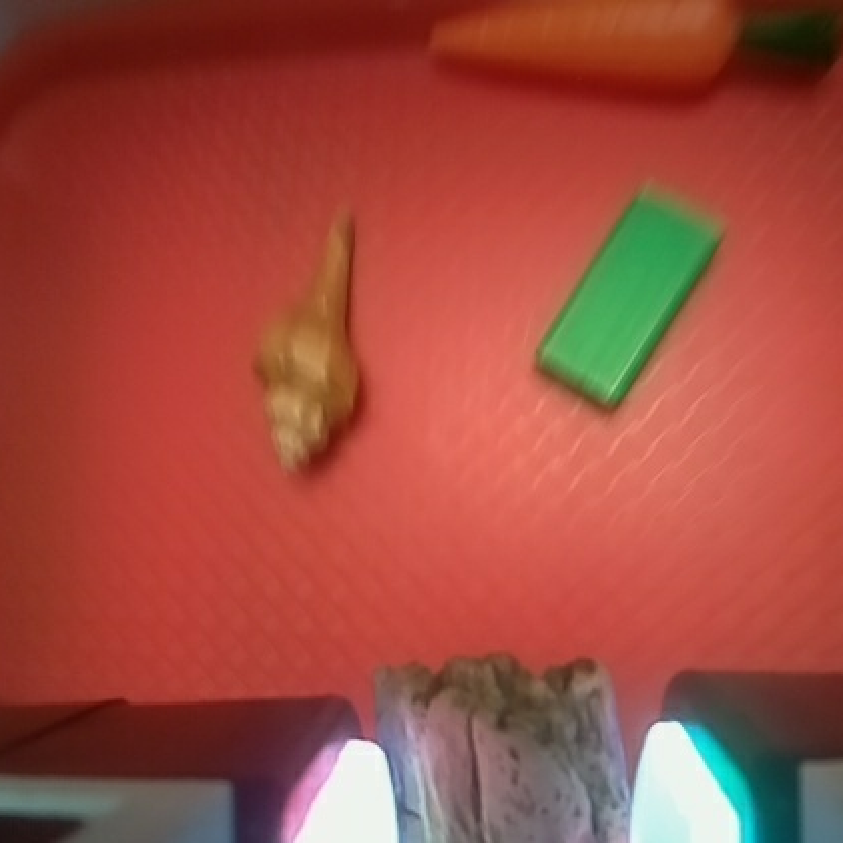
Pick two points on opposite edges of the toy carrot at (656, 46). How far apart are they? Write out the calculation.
Real size ≈ 13.1 cm
Edges: (430, 46), (837, 46)
Size in pixels = 837 - 430 = 407 px
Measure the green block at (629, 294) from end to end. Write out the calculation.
Real size ≈ 6.4 cm
Edges: (572, 387), (685, 204)
Size in pixels = sqrt((685 - 572)^2 + (387 - 204)^2) = 215 px
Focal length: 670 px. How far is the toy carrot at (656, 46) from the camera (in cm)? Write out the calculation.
Distance = focal length * real size / size in pixels = 670 * 13.1 / 407 = 21.6 cm
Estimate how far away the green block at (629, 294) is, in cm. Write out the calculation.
Distance = focal length * real size / size in pixels = 670 * 6.4 / 215 = 19.9 cm
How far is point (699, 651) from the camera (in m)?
0.201
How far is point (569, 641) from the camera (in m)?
0.206
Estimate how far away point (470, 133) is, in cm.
21.8
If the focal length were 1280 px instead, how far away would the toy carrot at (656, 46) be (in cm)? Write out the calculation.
Distance = focal length * real size / size in pixels = 1280 * 13.1 / 407 = 41.2 cm
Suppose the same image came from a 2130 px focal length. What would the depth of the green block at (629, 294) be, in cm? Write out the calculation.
Distance = focal length * real size / size in pixels = 2130 * 6.4 / 215 = 63.4 cm
